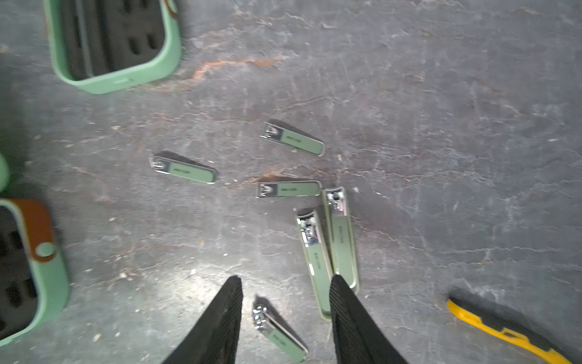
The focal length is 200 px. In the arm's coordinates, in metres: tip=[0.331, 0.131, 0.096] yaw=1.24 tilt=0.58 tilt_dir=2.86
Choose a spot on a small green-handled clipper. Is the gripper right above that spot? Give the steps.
Small green-handled clipper: pixel (342, 245)
Going straight down, the gripper lands at: (290, 250)
Error right in the image ≈ 0.045 m
Error up in the image ≈ 0.006 m
Image right, in the arm's axes = (cos(yaw), sin(yaw)) = (cos(1.24), sin(1.24)) = (0.325, 0.946)
Image up, in the arm's axes = (-sin(yaw), cos(yaw)) = (-0.946, 0.325)
Move = error right × image right + error up × image up = 0.045 × (0.325, 0.946) + 0.006 × (-0.946, 0.325) = (0.009, 0.045) m
Target = tip + move = (0.331, 0.131) + (0.009, 0.045) = (0.340, 0.176) m
Distance to move = √(0.009² + 0.045²) = 0.046 m
Lined up (within 0.02 m)? 0.046 ≥ 0.02, so no
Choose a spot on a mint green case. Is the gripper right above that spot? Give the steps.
Mint green case: pixel (158, 69)
Going straight down, the gripper lands at: (290, 250)
Error right in the image ≈ -0.119 m
Error up in the image ≈ 0.150 m
Image right, in the arm's axes = (cos(yaw), sin(yaw)) = (cos(1.24), sin(1.24)) = (0.325, 0.946)
Image up, in the arm's axes = (-sin(yaw), cos(yaw)) = (-0.946, 0.325)
Move = error right × image right + error up × image up = -0.119 × (0.325, 0.946) + 0.150 × (-0.946, 0.325) = (-0.181, -0.064) m
Target = tip + move = (0.331, 0.131) + (-0.181, -0.064) = (0.150, 0.067) m
Distance to move = √((-0.181)² + (-0.064)²) = 0.192 m
Lined up (within 0.02 m)? 0.192 ≥ 0.02, so no
